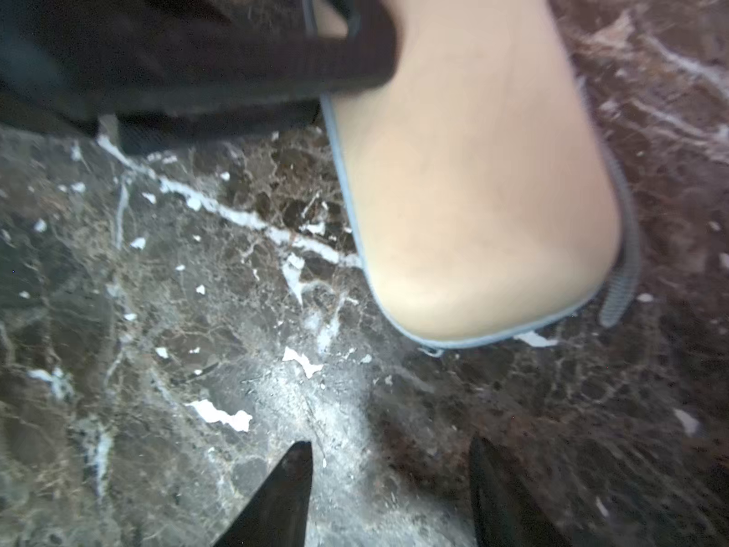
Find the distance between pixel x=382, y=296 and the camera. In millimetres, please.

Around 87 millimetres.

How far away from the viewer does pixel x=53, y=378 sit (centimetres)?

Pixel x=53, y=378 sits about 16.9 centimetres away.

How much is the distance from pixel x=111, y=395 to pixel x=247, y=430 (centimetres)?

The distance is about 7.6 centimetres.

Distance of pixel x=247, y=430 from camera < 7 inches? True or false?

True

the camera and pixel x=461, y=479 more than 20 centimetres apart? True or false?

False

